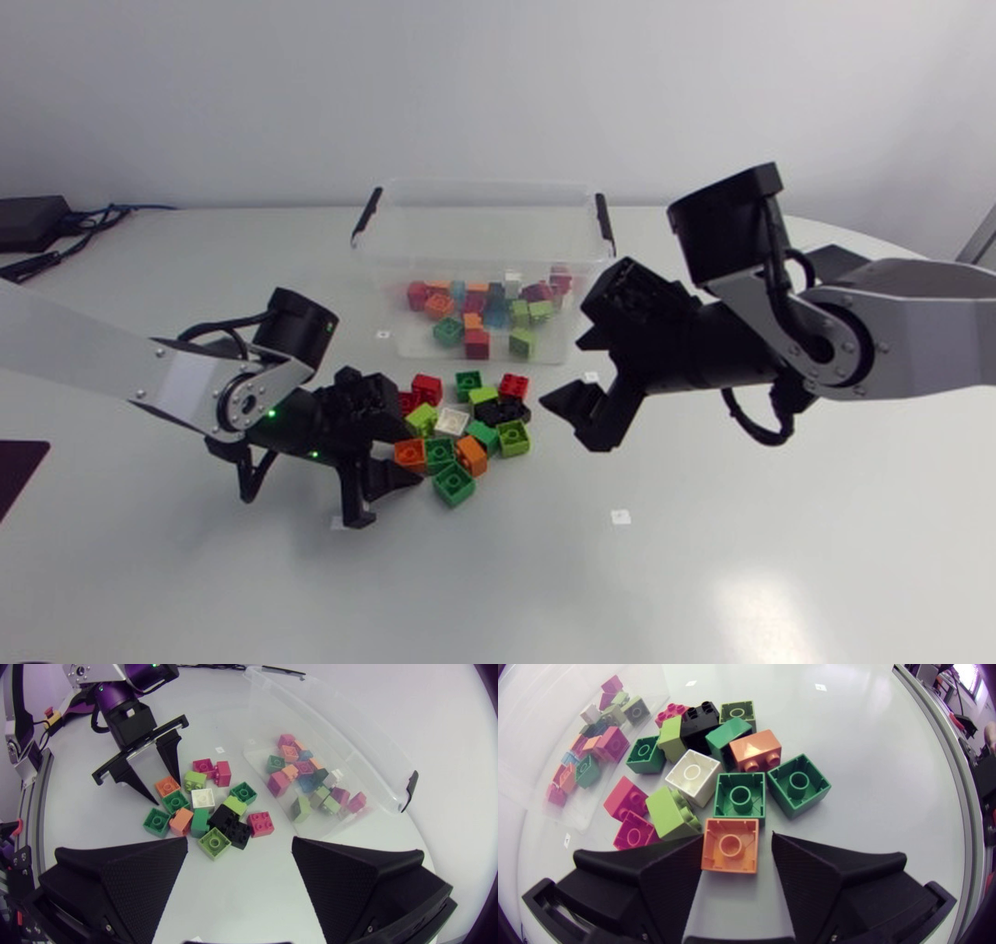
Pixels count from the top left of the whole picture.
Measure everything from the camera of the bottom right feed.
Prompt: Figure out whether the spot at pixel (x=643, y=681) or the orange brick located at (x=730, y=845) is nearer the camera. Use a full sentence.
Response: In the comparison between the orange brick located at (x=730, y=845) and the spot at pixel (x=643, y=681), the closer to the camera is the orange brick located at (x=730, y=845).

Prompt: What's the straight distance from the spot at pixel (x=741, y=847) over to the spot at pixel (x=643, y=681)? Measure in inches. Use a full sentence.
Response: The real-world distance between the spot at pixel (x=741, y=847) and the spot at pixel (x=643, y=681) is approximately 8.8 in.

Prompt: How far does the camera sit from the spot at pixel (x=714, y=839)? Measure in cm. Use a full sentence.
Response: From the viewpoint of this photo, the spot at pixel (x=714, y=839) is 10.4 cm away.

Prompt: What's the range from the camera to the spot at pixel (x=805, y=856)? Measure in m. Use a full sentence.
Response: The z-distance from the camera to the spot at pixel (x=805, y=856) is 0.062 m.

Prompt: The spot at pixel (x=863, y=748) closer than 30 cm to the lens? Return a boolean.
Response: true

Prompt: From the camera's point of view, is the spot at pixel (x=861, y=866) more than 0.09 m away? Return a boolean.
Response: false

